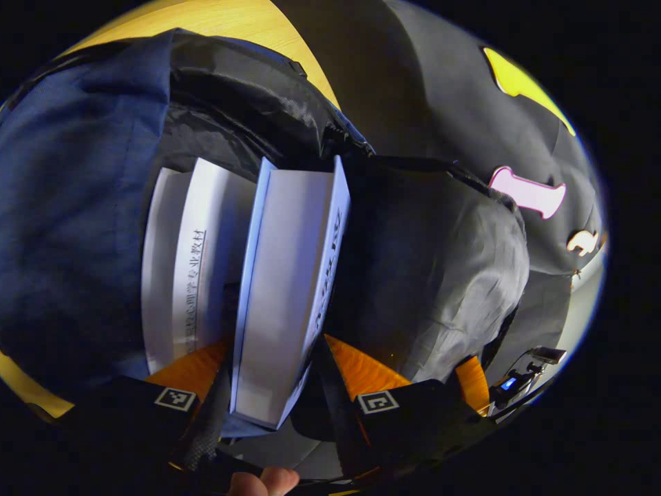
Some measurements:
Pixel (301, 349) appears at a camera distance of 3.5 inches.
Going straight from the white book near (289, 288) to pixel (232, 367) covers 2.5 inches.
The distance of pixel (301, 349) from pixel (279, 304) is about 1.0 inches.
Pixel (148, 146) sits 2.8 inches from the camera.
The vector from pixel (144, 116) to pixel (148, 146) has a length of 0.8 inches.
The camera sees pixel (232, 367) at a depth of 3.6 inches.
